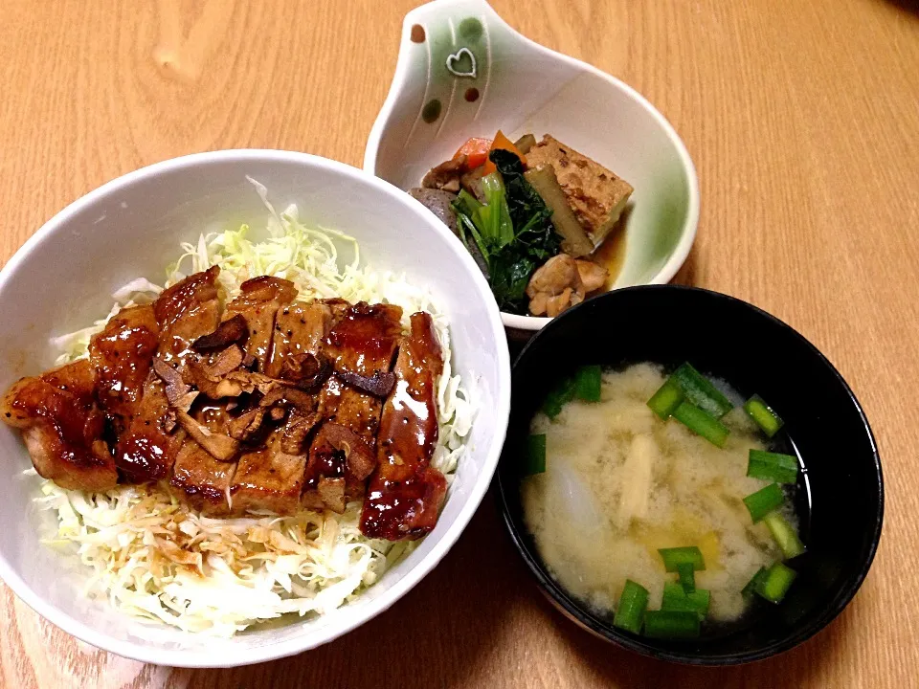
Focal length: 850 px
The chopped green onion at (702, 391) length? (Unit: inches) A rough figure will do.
Roughly 1 in.
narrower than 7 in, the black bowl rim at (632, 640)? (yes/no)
yes
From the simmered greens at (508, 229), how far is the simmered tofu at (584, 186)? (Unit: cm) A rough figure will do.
It's about 3 cm.
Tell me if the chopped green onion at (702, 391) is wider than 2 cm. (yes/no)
no
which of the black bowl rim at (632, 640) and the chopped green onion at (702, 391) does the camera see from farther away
The chopped green onion, I'd say.
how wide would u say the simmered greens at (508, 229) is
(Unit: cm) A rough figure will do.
That'd be about 4 cm.
